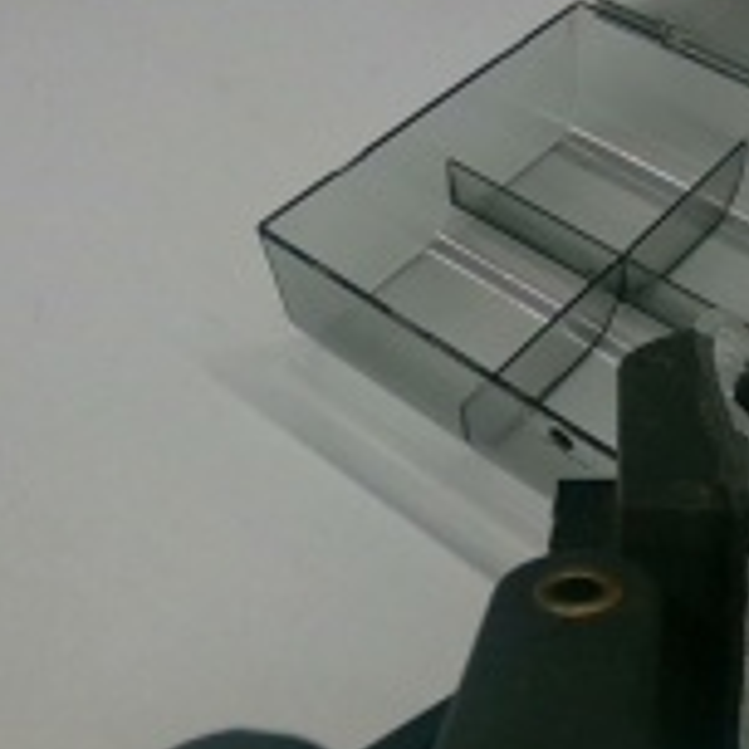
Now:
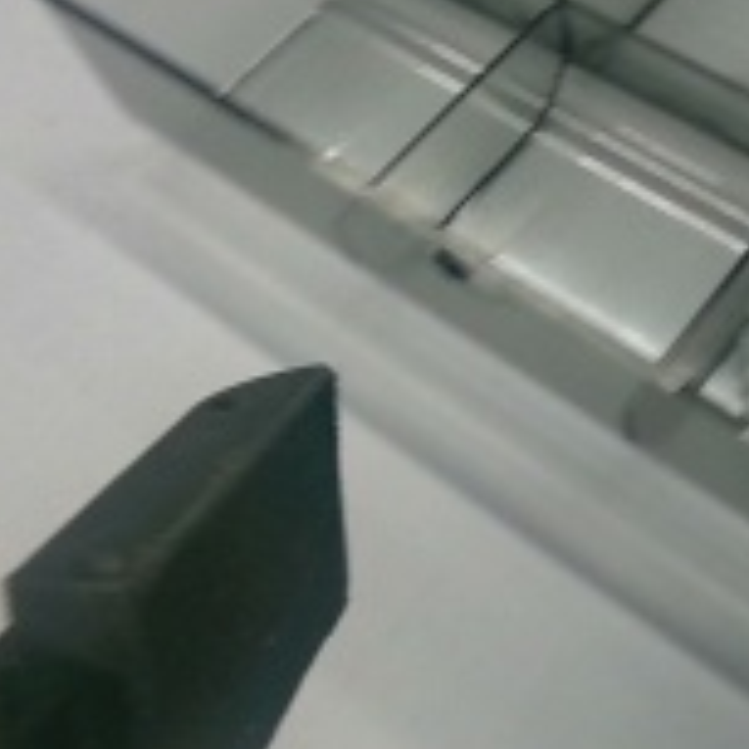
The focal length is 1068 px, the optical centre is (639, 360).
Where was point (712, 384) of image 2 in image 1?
hidden
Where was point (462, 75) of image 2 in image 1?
[540, 305]
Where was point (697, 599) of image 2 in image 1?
hidden
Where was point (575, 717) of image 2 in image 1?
out of view
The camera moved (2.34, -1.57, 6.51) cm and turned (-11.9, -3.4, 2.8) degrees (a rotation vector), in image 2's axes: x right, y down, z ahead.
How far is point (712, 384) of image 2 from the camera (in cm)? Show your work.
Match in image 1: hidden, so can't triangulate
Depth by eye ≈ 18.4 cm
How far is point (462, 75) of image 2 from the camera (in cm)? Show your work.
Match in image 1: (540, 305)
Lens distortion: small
With the camera's turn undone = (540, 305) rotated by (11.9, 3.4, -2.8) degrees = (593, 81)
Disparity in x = 593 - 462 = 131 px
Pixels from centre = 593 - 639 = -46 px
Depth = (focal length · move right - pixels from centre · move ahead) / disparity = (1068 · 2.34 - (-46) · 6.51) / 131 = (2499.12 - (-299.46)) / 131 = 2798.58 / 131 = 21.4 cm
